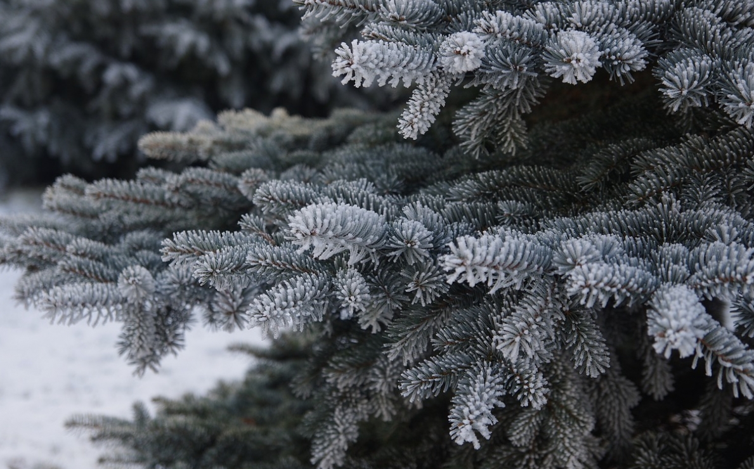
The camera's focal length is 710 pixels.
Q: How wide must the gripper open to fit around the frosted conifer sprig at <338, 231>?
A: About 42 millimetres.
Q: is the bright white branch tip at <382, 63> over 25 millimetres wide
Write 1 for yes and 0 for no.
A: 1
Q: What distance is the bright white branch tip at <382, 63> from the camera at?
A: About 575 millimetres.
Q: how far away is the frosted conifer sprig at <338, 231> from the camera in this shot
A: About 560 millimetres.
